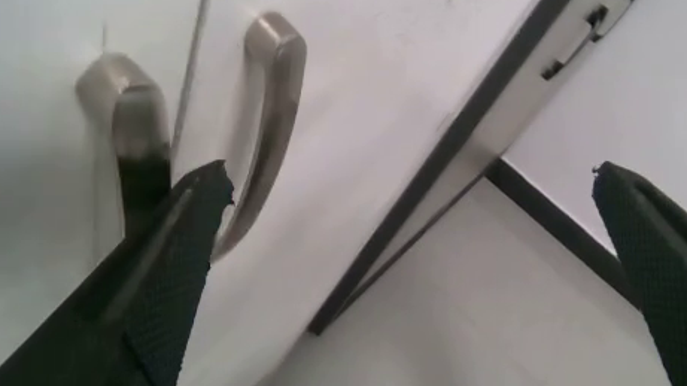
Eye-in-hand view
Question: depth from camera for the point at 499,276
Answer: ~1049 millimetres

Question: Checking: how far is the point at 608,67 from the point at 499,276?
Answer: ~514 millimetres

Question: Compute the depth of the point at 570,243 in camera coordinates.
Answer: ~1211 millimetres

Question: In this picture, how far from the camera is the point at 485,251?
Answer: ~1078 millimetres

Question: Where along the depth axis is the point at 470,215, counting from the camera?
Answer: ~1129 millimetres

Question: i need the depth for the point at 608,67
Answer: ~1012 millimetres

